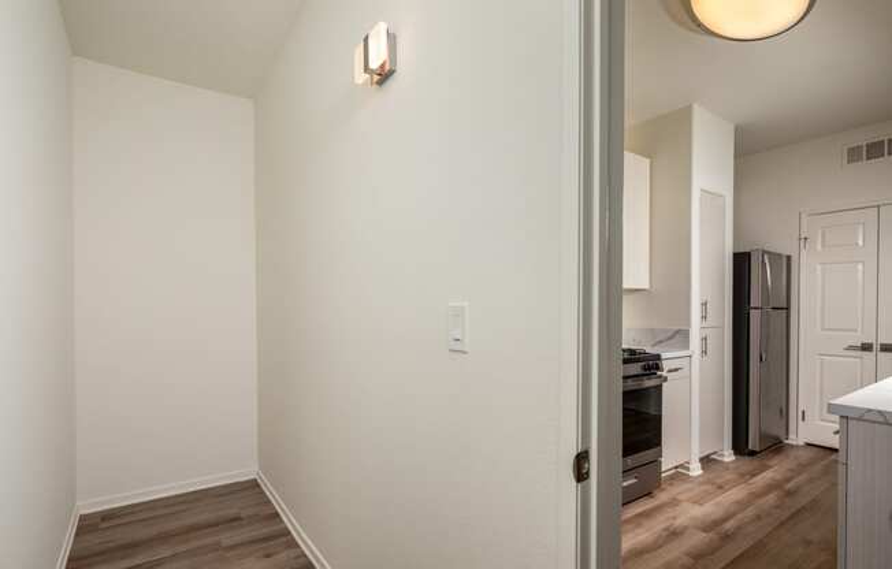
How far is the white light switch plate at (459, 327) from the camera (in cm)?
123.9
